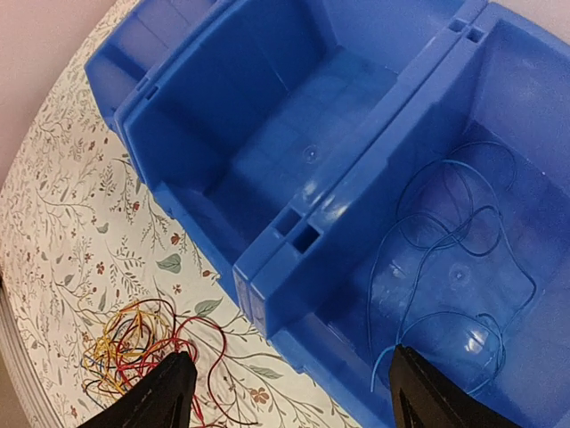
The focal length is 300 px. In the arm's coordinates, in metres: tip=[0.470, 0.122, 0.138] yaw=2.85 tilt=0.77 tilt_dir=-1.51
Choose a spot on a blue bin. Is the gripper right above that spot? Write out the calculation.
Blue bin: pixel (500, 88)
Going straight down, the gripper lands at: (346, 327)
Offset right in the image ≈ 0.127 m
Offset up in the image ≈ 0.143 m
Image right, in the arm's axes = (cos(yaw), sin(yaw)) = (cos(2.85), sin(2.85)) = (-0.958, 0.287)
Image up, in the arm's axes = (-sin(yaw), cos(yaw)) = (-0.287, -0.958)
Move = offset right × image right + offset up × image up = 0.127 × (-0.958, 0.287) + 0.143 × (-0.287, -0.958) = (-0.163, -0.101) m
Target = tip + move = (0.470, 0.122) + (-0.163, -0.101) = (0.307, 0.021) m
Distance to move = √((-0.163)² + (-0.101)²) = 0.192 m
Lined up (within 0.02 m)? 0.192 ≥ 0.02, so no
